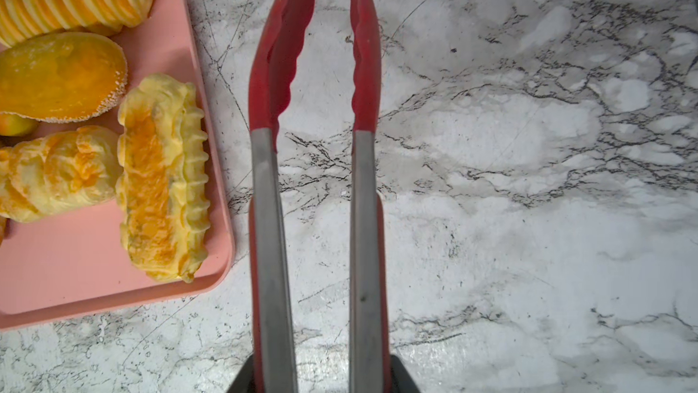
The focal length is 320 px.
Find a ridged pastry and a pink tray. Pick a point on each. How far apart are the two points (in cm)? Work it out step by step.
Ridged pastry: at (164, 203), depth: about 23.2 cm
Pink tray: at (58, 271), depth: about 29.7 cm
Difference in the image plane: about 14.4 cm
Depth difference = 29.7 - 23.2 = 6.5 cm
Total distance = sqrt(difference in the image plane^2 + depth difference^2) = sqrt(14.4^2 + 6.5^2) = 15.8 cm
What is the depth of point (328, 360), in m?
0.265
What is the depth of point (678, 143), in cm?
22.4
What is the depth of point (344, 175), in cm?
26.0
